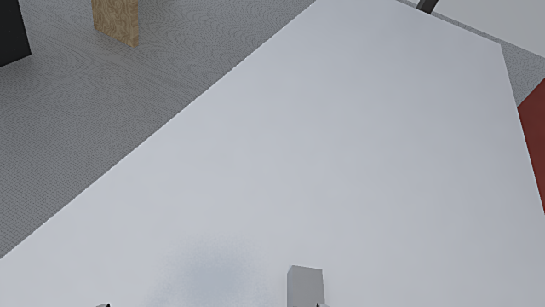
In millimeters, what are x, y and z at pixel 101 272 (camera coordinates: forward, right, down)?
(339, -168, 117)

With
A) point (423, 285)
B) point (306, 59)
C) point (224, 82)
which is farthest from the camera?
point (306, 59)

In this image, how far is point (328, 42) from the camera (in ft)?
2.80

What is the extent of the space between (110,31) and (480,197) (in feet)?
6.74

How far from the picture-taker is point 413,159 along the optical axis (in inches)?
23.66

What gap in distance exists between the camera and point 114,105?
5.309ft

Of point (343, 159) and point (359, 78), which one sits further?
point (359, 78)

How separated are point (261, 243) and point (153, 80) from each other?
5.320 ft

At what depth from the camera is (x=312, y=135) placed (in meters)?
0.58

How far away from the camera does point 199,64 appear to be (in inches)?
80.39

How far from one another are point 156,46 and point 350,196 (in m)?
1.89

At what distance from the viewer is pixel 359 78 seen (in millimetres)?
761

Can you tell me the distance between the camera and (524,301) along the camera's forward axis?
0.45 m

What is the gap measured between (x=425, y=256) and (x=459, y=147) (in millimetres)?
304

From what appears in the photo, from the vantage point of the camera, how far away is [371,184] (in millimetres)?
529

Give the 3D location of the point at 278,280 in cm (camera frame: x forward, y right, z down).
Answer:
(38.1, 0.7, 14.0)
